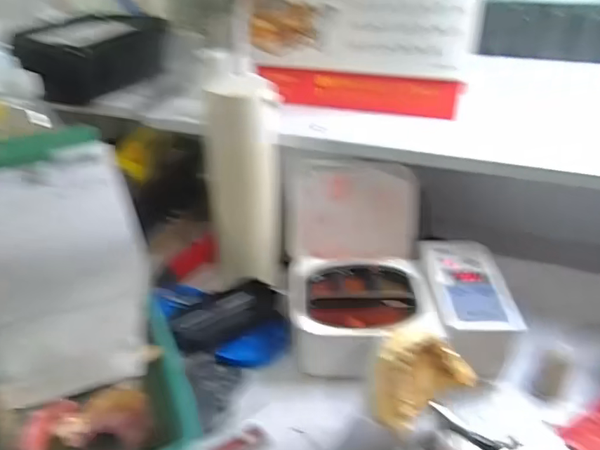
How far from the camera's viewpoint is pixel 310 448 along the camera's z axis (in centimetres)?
40.5

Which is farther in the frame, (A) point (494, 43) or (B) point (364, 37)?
(A) point (494, 43)

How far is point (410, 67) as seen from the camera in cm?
53.9

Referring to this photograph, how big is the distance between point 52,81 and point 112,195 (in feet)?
0.862

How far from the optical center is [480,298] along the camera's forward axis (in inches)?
18.04

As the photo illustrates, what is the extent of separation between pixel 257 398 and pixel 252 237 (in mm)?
155

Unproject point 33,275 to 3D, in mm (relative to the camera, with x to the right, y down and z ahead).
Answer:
(-225, 42, 423)

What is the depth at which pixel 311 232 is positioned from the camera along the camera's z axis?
0.538m

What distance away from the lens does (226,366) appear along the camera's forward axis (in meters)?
0.469

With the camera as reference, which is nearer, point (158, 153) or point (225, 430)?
point (225, 430)

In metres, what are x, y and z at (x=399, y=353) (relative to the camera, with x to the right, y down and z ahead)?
(0.067, 0.087, 0.354)

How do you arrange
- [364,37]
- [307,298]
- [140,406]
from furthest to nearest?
[364,37] > [307,298] > [140,406]

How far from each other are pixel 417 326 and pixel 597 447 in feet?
0.524

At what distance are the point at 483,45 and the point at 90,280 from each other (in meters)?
0.643

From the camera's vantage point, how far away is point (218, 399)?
44.2cm

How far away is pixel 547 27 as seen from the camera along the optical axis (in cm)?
68.2

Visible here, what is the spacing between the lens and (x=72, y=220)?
428mm

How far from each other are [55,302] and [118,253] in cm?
6.7

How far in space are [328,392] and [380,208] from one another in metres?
0.188

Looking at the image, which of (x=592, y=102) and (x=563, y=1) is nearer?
(x=563, y=1)

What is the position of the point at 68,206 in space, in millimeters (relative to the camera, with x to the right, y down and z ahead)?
(-198, -16, 427)

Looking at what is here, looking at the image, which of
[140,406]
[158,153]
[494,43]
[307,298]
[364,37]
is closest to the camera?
[140,406]

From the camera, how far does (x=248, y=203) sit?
50.5 centimetres
